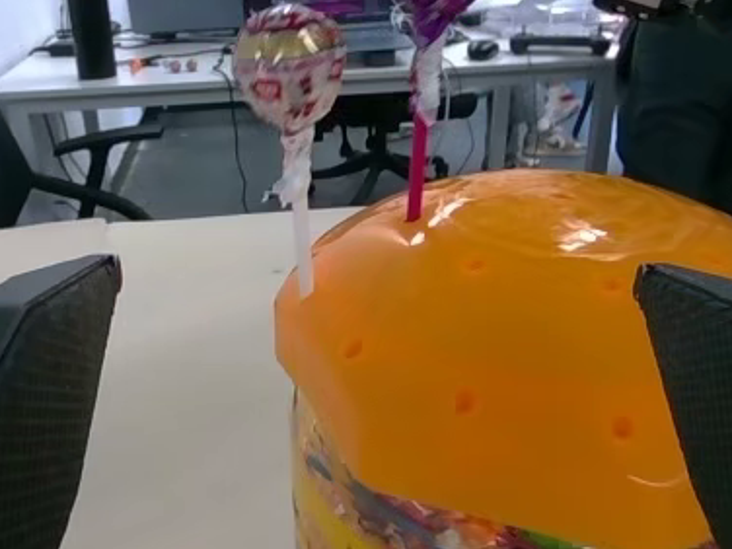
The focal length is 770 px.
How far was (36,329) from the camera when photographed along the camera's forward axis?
0.241 ft

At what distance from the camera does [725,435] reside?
0.084 m

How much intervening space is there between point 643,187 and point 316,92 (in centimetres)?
9.9

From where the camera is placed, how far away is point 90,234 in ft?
2.260

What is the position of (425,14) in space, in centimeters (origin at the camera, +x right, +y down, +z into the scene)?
(1.5, -6.5, 18.8)

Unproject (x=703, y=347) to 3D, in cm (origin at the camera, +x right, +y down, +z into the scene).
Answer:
(3.8, 0.8, 8.9)

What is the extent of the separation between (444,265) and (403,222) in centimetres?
2.8

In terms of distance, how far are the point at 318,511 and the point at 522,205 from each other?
0.310 feet

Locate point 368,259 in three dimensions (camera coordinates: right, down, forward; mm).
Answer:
(1, -4, 197)

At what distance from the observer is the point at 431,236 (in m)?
0.195

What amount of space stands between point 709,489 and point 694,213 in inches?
5.18

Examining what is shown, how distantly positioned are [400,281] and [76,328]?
0.354ft

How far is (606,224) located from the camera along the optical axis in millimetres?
192

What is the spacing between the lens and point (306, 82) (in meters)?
0.198

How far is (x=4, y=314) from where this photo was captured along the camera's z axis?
2.88 inches

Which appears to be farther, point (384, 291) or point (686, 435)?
point (384, 291)

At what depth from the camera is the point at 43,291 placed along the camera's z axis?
0.262ft

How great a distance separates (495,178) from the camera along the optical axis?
0.228m

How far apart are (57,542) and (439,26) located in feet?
0.501
